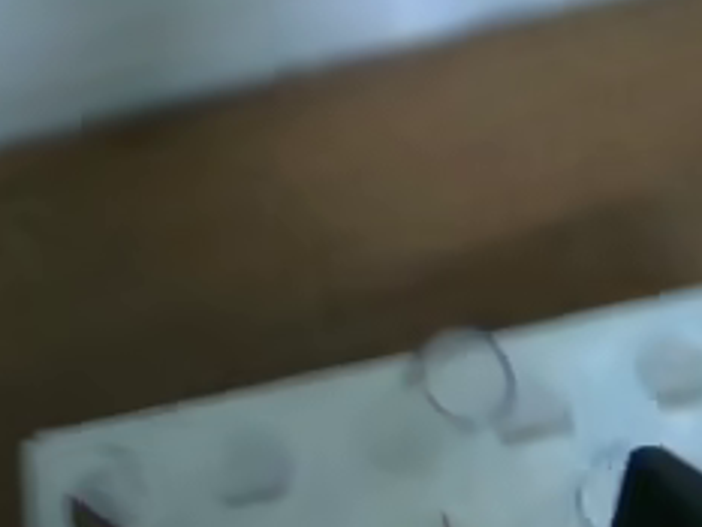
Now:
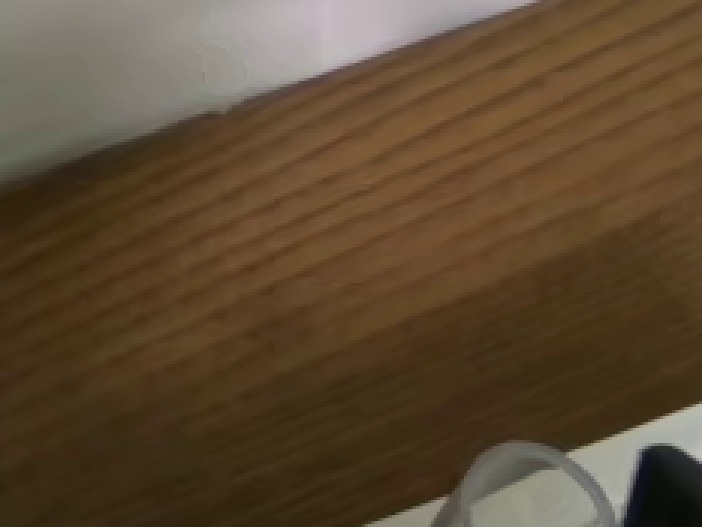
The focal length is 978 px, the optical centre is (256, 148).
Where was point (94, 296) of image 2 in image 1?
[199, 208]
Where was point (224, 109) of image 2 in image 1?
[312, 70]
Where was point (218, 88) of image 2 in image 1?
[308, 53]
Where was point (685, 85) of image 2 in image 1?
[693, 86]
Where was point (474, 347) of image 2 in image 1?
[488, 277]
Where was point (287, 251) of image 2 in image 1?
[352, 188]
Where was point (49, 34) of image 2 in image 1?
[184, 4]
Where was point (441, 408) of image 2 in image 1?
[457, 319]
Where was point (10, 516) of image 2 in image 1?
[126, 362]
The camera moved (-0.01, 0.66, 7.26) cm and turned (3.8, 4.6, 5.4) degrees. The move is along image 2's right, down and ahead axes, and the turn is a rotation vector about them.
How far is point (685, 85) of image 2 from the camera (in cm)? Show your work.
Same point in image 1: (693, 86)
Lens distortion: small
Corrected for the turn = (693, 86) rotated by (-3.8, -4.6, -5.4) degrees = (596, 116)
Parallax in x = 596 - 685 = -89 px
Pixels from centre = 596 - 256 = 340 px
Depth = (focal length × move right - pixels from centre × move ahead) / parallax = (978 × (-0.01) - 340 × 7.26) / (-89) = (-9.78 - 2468.4) / (-89) = -2478.18 / (-89) = 27.8 cm
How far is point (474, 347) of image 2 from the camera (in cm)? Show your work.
Same point in image 1: (488, 277)
Lens distortion: small
Corrected for the turn = (488, 277) rotated by (-3.8, -4.6, -5.4) degrees = (422, 322)
Parallax in x = 422 - 474 = -52 px
Pixels from centre = 422 - 256 = 166 px
Depth = (focal length × move right - pixels from centre × move ahead) / parallax = (978 × (-0.01) - 166 × 7.26) / (-52) = (-9.78 - 1205.16) / (-52) = -1214.94 / (-52) = 23.4 cm
